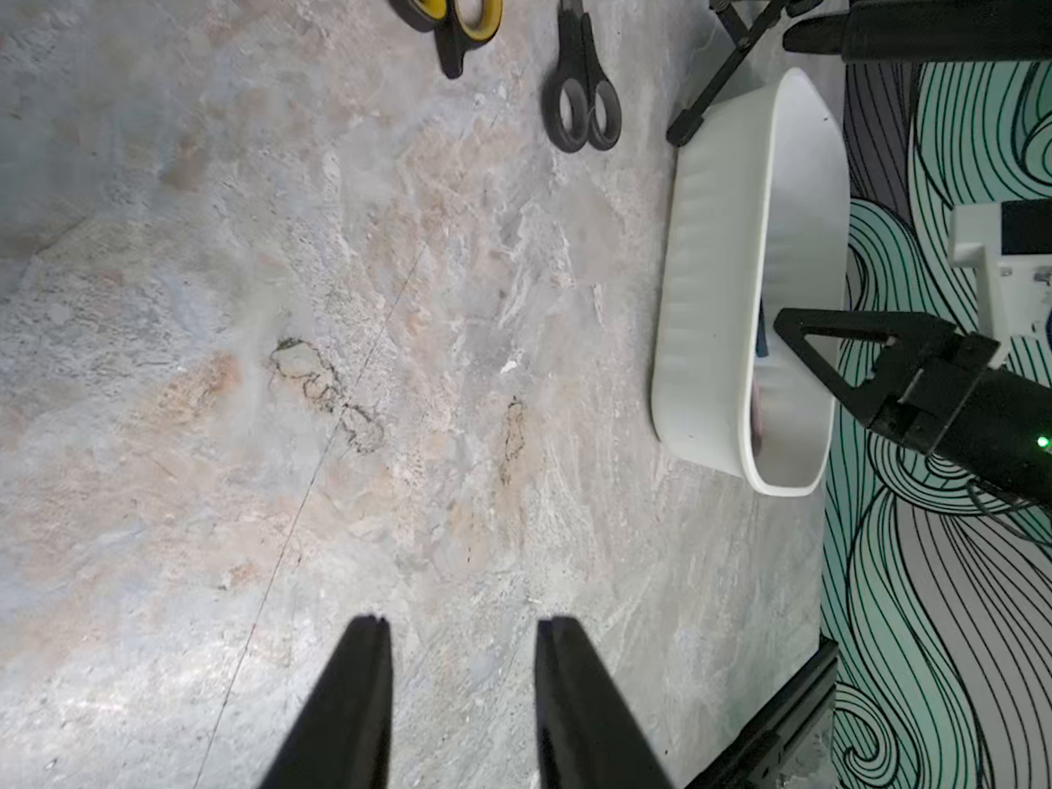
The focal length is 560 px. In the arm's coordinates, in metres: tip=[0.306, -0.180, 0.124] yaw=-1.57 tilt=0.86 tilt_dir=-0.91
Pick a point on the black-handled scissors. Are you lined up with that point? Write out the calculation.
Black-handled scissors: at (577, 84)
Where the gripper would land if lowered straight down: (217, 500)
Error right in the picture ~ 0.173 m
Error up in the picture ~ 0.169 m
Picture right, in the arm's axes = (cos(yaw), sin(yaw)) = (cos(-1.57), sin(-1.57)) = (0.001, -1.000)
Picture up, in the arm's axes = (-sin(yaw), cos(yaw)) = (1.000, 0.001)
Move = error right * picture right + error up * picture up = 0.173 * (0.001, -1.000) + 0.169 * (1.000, 0.001) = (0.169, -0.173) m
Target = tip + move = (0.306, -0.180) + (0.169, -0.173) = (0.475, -0.353) m
Distance to move = sqrt(0.169**2 + (-0.173)**2) = 0.242 m
Lined up (within 0.02 m)? 0.242 >= 0.02, so no
